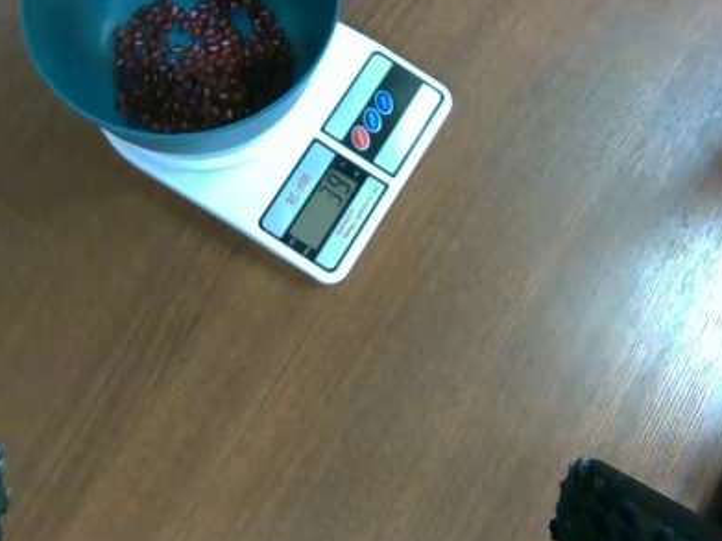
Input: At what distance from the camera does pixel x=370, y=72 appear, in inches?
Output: The camera is 15.5 in from pixel x=370, y=72.
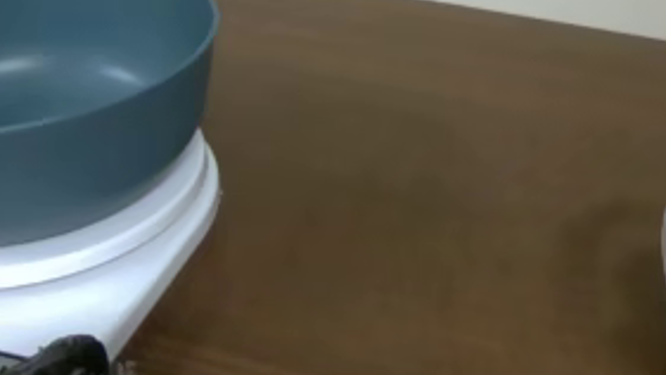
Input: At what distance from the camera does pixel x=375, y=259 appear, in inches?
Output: The camera is 14.6 in from pixel x=375, y=259.
